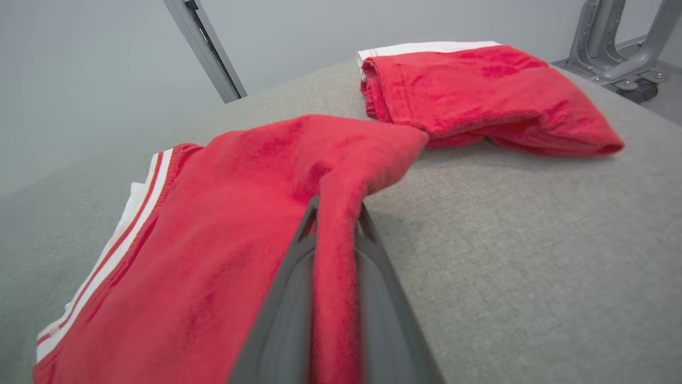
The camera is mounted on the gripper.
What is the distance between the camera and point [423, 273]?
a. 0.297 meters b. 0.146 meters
b. 0.146 meters
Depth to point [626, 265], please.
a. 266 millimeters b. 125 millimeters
b. 125 millimeters
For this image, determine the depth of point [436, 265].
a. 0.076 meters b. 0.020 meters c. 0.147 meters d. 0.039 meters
c. 0.147 meters
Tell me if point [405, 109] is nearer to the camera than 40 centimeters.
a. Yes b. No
a. Yes
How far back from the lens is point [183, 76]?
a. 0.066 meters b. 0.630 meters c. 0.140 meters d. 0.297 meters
b. 0.630 meters
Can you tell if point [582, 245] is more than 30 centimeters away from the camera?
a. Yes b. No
b. No
